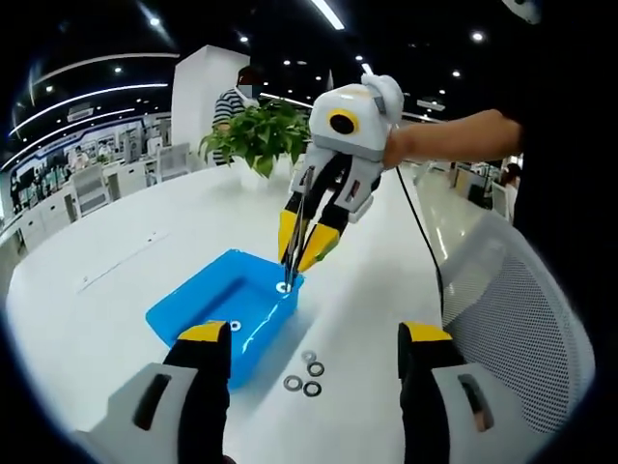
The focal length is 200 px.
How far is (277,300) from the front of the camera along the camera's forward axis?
270 millimetres

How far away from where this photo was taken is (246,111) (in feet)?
2.100

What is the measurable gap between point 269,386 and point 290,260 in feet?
0.442

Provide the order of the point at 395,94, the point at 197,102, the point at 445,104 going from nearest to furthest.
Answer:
the point at 395,94 → the point at 197,102 → the point at 445,104

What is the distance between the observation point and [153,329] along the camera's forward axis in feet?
0.460

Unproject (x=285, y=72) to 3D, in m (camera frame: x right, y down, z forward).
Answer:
(-0.655, -3.742, 3.670)

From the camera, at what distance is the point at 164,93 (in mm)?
3056

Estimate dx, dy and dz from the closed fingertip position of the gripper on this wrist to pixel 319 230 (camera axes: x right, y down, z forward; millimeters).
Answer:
(2, -61, 64)

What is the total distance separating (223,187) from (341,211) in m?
0.707

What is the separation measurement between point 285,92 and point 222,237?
5519 millimetres

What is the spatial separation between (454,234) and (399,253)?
2.600 m

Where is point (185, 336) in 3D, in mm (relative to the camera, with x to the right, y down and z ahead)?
(-66, 54, 80)

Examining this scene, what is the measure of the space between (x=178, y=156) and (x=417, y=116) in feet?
19.372

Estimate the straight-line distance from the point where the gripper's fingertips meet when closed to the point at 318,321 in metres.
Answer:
0.143

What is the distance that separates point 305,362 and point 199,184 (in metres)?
0.862

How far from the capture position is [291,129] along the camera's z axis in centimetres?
62.6

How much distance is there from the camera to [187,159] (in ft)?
7.239

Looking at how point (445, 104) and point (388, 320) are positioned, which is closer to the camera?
point (388, 320)

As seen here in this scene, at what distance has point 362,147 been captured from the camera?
0.176 meters

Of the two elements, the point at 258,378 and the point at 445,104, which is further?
the point at 445,104

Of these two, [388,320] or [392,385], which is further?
[388,320]

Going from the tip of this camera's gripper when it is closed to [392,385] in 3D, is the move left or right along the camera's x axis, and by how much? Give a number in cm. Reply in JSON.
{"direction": "right", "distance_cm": 8.2}

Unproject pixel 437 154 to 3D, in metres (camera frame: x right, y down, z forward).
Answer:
(0.176, -0.111, 0.233)

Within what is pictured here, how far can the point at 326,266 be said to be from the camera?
0.355 metres

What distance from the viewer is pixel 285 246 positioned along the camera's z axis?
183mm

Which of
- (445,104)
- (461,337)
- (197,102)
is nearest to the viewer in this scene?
(461,337)

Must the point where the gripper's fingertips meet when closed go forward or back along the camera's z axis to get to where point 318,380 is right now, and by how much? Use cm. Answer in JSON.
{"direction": "forward", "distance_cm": 5.7}
